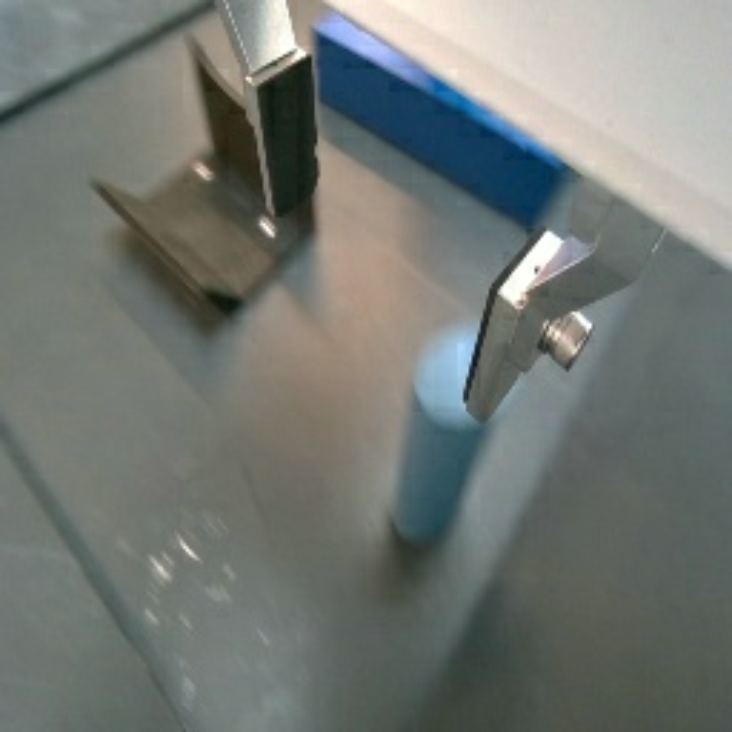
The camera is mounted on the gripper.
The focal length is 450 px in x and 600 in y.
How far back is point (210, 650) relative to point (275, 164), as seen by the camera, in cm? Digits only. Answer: 8.2
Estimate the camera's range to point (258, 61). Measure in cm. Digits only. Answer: 11.9
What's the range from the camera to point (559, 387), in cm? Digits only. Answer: 29.2
